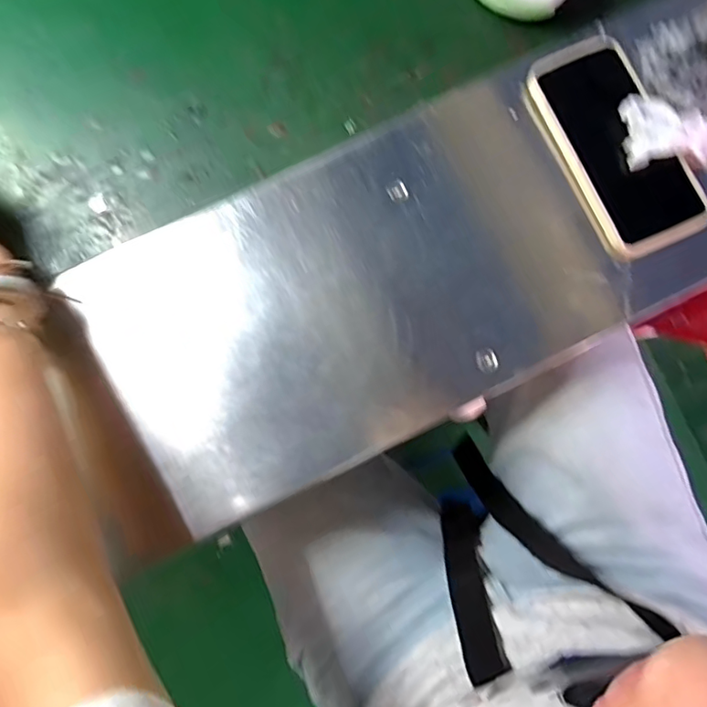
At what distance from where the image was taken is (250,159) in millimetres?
466

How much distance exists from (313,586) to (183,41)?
526 mm

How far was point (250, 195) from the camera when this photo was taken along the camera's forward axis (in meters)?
0.441

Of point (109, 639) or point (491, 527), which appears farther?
point (491, 527)

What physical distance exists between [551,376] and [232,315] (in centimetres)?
28.6

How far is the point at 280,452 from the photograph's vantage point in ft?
1.411

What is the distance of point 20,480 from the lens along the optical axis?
1.097 feet

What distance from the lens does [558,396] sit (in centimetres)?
49.0

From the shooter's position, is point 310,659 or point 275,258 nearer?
point 275,258

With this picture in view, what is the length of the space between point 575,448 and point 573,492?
0.040 m

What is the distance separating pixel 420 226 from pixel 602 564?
32.9cm

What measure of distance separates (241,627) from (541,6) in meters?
1.077

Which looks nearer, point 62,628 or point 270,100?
point 62,628

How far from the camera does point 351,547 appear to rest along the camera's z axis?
53.9cm

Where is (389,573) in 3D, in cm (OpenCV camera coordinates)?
(3.4, 20.5, 53.6)

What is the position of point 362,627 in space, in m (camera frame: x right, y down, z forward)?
(0.008, 0.248, 0.523)

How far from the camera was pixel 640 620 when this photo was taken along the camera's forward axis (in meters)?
0.411

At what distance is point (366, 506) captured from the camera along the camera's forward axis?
21.98 inches

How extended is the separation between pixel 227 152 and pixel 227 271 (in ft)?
0.383

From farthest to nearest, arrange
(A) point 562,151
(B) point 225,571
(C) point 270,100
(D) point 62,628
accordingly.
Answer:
1. (B) point 225,571
2. (C) point 270,100
3. (A) point 562,151
4. (D) point 62,628

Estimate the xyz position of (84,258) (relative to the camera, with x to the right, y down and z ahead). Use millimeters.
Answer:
(-232, -84, 466)

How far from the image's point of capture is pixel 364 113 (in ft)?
1.537

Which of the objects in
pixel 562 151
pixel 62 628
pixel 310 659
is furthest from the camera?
pixel 310 659
